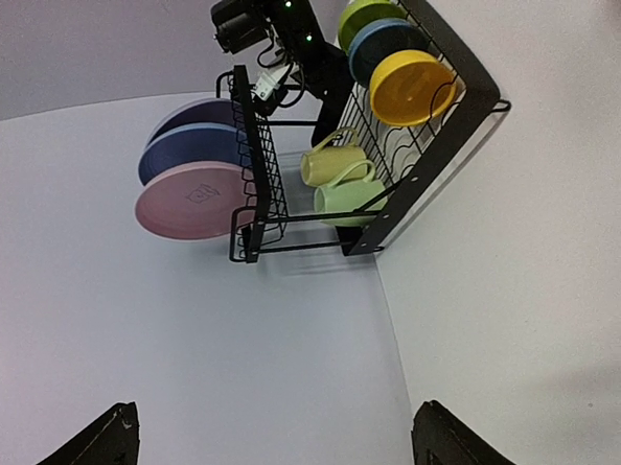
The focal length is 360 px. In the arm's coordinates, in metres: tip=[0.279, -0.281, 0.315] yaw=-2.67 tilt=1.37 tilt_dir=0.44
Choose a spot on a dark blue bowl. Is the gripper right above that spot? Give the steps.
Dark blue bowl: at (385, 37)
Spot straight below the gripper: right of the picture
Gap right in the picture ≈ -0.350 m
Gap up in the picture ≈ 0.167 m
Picture right, in the arm's axes = (cos(yaw), sin(yaw)) = (cos(-2.67), sin(-2.67)) = (-0.891, -0.454)
Picture up, in the arm's axes = (-sin(yaw), cos(yaw)) = (0.454, -0.891)
Move = gap right · picture right + gap up · picture up = -0.350 · (-0.891, -0.454) + 0.167 · (0.454, -0.891) = (0.388, 0.010) m
New position = tip + move = (0.279, -0.281) + (0.388, 0.010) = (0.667, -0.271) m
Distance to move = √(0.388² + 0.010²) = 0.388 m
Lined up (within 0.02 m)? 0.388 ≥ 0.02, so no
